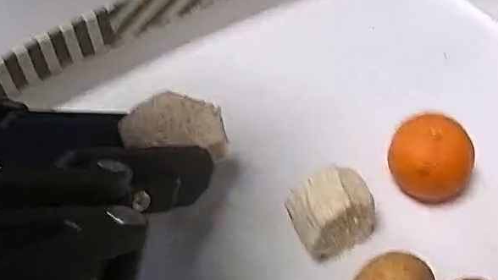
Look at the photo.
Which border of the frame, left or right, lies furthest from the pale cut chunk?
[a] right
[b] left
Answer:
b
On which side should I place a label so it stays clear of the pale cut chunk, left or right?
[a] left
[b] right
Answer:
a
